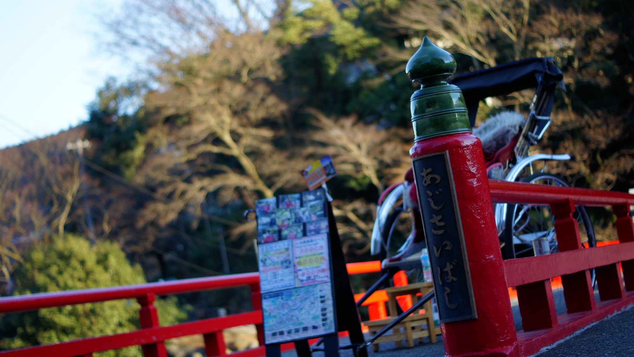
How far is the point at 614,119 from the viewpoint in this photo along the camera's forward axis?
17.2 meters

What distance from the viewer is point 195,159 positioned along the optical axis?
26.6m

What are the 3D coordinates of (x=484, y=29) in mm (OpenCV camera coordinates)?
(5478, -4871, 19297)

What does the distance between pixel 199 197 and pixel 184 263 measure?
21.3ft

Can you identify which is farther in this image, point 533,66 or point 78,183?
point 78,183

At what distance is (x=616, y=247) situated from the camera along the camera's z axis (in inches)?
165

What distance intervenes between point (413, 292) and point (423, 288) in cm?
21

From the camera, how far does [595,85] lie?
1819 centimetres

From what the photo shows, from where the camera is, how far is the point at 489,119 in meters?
5.91

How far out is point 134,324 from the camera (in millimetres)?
15273

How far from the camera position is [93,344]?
4.09 meters

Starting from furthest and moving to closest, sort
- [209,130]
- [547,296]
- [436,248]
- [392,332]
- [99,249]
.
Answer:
[209,130]
[99,249]
[392,332]
[547,296]
[436,248]

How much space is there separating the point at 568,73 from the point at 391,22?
7.38 metres

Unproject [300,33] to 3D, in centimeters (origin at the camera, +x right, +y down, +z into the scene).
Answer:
(-76, -665, 2708)

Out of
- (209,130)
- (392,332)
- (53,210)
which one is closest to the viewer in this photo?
(392,332)

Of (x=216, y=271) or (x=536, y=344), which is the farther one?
(x=216, y=271)

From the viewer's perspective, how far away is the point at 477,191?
2531 millimetres

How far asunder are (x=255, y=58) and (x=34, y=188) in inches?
516

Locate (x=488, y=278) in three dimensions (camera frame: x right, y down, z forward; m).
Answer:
(0.72, 0.42, 2.47)

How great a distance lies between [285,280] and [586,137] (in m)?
16.1

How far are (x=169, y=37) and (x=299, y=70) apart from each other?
235 inches

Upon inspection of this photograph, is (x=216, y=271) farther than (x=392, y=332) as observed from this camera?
Yes

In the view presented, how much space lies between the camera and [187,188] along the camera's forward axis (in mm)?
24328
